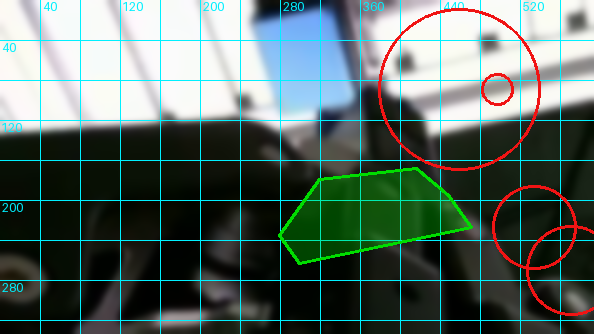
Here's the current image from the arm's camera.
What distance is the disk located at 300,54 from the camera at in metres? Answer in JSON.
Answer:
{"answer_m": 0.186}
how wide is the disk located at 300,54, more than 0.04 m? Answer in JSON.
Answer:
{"answer": false}
